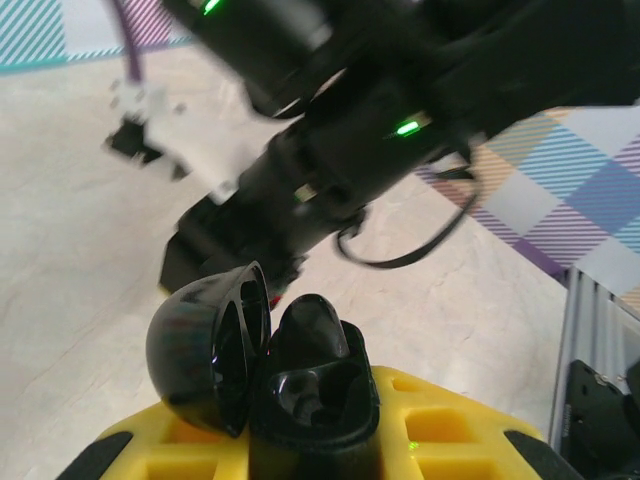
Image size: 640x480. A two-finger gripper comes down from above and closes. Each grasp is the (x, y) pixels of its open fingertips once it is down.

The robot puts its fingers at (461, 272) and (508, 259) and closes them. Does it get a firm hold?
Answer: No

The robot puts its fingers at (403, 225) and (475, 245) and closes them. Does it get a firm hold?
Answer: Yes

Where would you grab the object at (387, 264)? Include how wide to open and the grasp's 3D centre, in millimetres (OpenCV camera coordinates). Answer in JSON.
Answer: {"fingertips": [[422, 229], [453, 253]], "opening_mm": 23, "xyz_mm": [75, 0, 238]}

